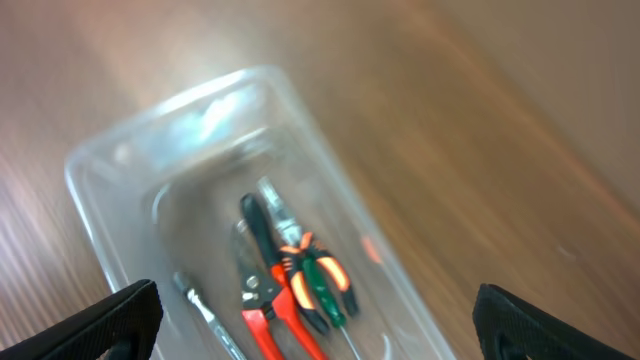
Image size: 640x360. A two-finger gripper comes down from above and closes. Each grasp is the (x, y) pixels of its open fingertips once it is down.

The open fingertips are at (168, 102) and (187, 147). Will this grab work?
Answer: Yes

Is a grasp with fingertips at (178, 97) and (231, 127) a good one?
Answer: Yes

